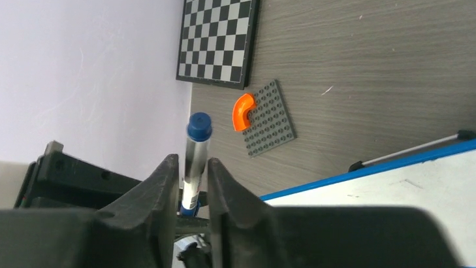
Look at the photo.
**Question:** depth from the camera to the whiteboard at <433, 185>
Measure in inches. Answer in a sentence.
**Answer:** It's about 9.2 in away.

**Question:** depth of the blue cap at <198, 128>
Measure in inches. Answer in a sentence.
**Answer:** It's about 4.4 in away.

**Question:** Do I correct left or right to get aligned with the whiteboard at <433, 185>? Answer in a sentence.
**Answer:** Pretty sure it's right.

